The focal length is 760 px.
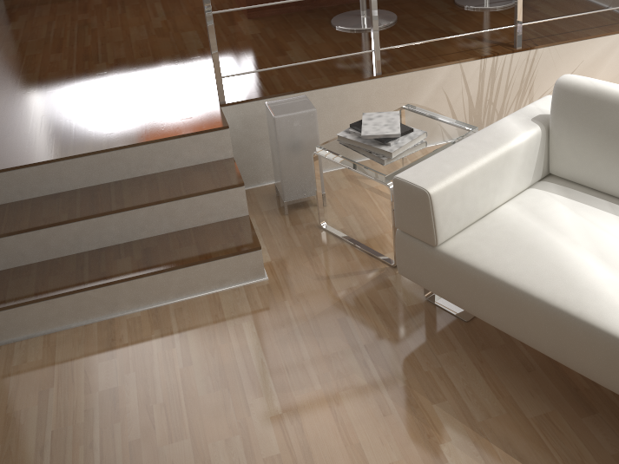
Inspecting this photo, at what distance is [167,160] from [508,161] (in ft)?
4.72

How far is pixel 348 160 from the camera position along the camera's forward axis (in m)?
2.95

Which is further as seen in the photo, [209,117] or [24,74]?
[24,74]

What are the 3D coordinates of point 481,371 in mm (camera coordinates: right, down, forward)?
(551, 442, 2498)

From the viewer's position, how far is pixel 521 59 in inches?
146

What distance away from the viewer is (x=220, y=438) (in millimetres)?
2391

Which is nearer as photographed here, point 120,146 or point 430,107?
point 120,146

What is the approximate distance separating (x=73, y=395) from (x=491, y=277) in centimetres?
140

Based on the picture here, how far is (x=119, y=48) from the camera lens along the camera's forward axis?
4.27 meters

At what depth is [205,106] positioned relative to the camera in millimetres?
3419

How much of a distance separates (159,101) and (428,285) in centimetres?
166

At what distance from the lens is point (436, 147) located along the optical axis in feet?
9.73

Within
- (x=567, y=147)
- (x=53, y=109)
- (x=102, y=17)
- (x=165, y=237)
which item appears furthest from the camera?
(x=102, y=17)

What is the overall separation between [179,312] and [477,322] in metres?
1.09

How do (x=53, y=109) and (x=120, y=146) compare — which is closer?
(x=120, y=146)

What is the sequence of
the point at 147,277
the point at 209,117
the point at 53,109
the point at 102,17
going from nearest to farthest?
1. the point at 147,277
2. the point at 209,117
3. the point at 53,109
4. the point at 102,17

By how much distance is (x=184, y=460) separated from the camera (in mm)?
2339

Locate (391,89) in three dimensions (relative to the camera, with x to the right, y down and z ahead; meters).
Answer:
(0.39, -0.68, 3.60)

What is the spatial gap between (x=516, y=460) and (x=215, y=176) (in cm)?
161

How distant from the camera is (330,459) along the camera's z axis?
2.28 meters

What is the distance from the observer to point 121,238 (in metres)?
3.07

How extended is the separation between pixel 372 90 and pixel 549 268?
5.23ft

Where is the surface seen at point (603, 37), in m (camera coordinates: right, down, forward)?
(1.53, -1.00, 3.77)
